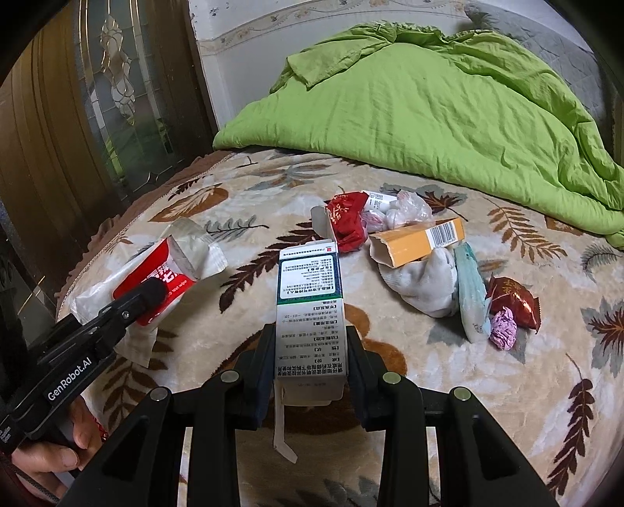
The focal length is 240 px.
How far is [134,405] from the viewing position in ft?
0.483

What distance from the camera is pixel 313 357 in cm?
9.8

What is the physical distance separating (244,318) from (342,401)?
0.370 ft

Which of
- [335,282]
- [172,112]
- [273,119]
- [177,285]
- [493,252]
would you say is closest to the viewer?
[335,282]

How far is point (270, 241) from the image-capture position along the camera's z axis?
0.278 metres

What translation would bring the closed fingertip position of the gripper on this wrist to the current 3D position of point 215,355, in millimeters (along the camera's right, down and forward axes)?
(-78, 35, 51)

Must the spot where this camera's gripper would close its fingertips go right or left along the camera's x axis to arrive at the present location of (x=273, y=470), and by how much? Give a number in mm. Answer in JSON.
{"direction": "left", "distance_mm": 23}

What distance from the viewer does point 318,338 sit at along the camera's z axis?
0.103 meters

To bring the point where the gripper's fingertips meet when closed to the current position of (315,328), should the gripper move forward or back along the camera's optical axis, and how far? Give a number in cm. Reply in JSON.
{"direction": "back", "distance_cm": 2.4}

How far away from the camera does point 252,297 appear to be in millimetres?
225

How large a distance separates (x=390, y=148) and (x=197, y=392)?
0.463 m

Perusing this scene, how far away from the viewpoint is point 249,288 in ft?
0.768

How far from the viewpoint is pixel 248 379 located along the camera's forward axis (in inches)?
3.00

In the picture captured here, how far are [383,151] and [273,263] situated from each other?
0.318 meters

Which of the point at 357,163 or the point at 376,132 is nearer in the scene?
the point at 376,132

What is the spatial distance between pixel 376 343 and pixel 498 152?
0.449 meters

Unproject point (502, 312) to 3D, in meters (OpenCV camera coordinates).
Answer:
(0.164, 0.036, 0.151)

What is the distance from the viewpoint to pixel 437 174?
1.192 ft

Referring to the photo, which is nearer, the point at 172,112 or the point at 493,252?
the point at 493,252

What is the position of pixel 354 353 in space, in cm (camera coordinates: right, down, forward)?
(1.9, 3.4, 9.2)

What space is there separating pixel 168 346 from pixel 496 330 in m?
0.289

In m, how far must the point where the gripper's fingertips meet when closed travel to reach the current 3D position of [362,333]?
0.074

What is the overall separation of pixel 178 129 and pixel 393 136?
0.897 metres

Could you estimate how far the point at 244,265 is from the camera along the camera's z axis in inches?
10.14

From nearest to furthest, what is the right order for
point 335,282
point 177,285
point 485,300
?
point 335,282 < point 485,300 < point 177,285

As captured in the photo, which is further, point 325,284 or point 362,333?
point 362,333

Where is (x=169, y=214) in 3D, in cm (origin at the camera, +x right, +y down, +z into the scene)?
(-26.4, -10.5, 39.5)
